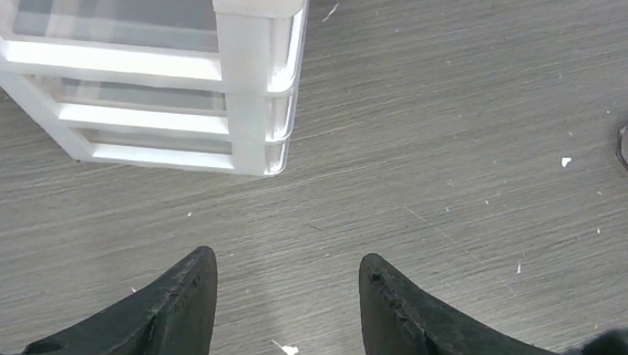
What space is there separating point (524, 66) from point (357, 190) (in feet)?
0.645

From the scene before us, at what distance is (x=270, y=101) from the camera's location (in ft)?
0.863

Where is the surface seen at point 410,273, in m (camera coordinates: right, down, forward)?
(0.074, 0.075, 0.369)

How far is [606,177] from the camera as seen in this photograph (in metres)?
0.414

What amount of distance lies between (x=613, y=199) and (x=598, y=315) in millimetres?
99

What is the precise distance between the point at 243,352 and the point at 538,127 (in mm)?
309

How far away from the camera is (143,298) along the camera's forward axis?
0.099 metres

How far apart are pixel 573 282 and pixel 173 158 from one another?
32.7 centimetres

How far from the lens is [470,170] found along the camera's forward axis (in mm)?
402

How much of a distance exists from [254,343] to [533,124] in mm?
297

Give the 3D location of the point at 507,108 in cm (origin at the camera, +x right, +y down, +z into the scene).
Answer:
(16.7, -5.9, 42.5)

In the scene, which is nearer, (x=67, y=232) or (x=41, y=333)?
(x=41, y=333)

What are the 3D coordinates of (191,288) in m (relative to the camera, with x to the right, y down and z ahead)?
(-0.028, 0.025, 0.107)

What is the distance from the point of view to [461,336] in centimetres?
8.0

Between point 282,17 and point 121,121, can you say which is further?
point 121,121

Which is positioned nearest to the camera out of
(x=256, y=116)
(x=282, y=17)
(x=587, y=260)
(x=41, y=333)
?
(x=282, y=17)

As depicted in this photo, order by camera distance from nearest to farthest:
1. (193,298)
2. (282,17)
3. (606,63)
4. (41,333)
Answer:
(193,298)
(282,17)
(41,333)
(606,63)

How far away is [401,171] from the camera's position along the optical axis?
39.5cm

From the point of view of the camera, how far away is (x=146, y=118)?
30.0 cm

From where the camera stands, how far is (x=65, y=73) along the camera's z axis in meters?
0.243

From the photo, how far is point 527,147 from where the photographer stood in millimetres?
415

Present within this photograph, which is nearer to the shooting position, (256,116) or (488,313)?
(256,116)

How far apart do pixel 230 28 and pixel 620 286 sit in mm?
365
